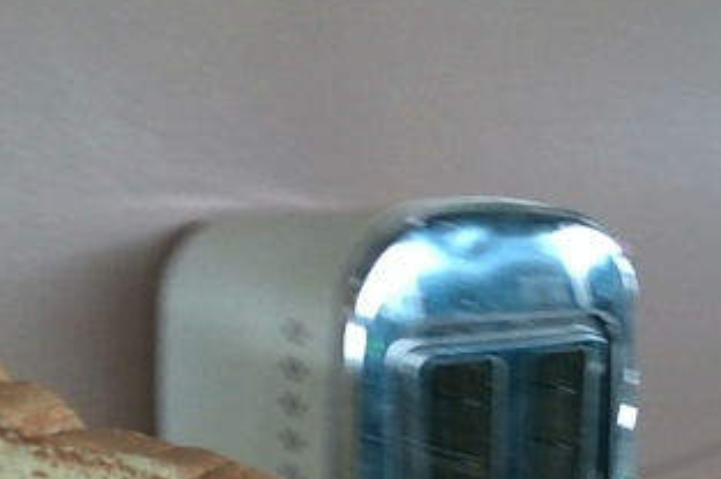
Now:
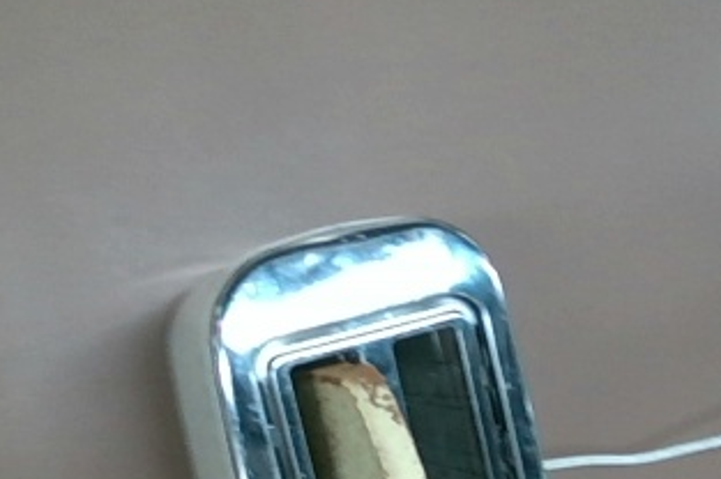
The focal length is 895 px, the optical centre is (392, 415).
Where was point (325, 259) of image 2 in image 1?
[489, 238]
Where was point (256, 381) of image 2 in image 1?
[389, 374]
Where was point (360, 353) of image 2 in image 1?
[494, 363]
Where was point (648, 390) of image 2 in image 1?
hidden
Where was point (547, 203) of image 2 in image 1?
hidden
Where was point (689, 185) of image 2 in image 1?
[678, 235]
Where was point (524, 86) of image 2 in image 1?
[565, 88]
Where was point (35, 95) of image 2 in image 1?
out of view
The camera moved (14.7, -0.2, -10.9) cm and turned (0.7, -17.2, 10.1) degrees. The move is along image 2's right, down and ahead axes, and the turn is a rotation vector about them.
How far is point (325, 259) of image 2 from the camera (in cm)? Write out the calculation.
Match in image 1: (489, 238)
Lens distortion: small
Without the rotation = (489, 238) rotated by (-0.7, 17.2, -10.1) degrees = (741, 196)
Shift in x = 741 - 325 = 416 px
Pixels from centre = 741 - 392 = 349 px
Depth = (focal length * move right - pixels from centre * move ahead) / shift = (895 * 14.7 - 349 * (-10.9)) / 416 = (13156.5 - (-3804.1)) / 416 = 16960.6 / 416 = 40.8 cm
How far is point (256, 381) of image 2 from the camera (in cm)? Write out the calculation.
Match in image 1: (389, 374)
Lens distortion: small
Without the rotation = (389, 374) rotated by (-0.7, 17.2, -10.1) degrees = (658, 360)
Shift in x = 658 - 256 = 402 px
Pixels from centre = 658 - 392 = 266 px
Depth = (focal length * move right - pixels from centre * move ahead) / shift = (895 * 14.7 - 266 * (-10.9)) / 402 = (13156.5 - (-2899.4)) / 402 = 16055.9 / 402 = 39.9 cm
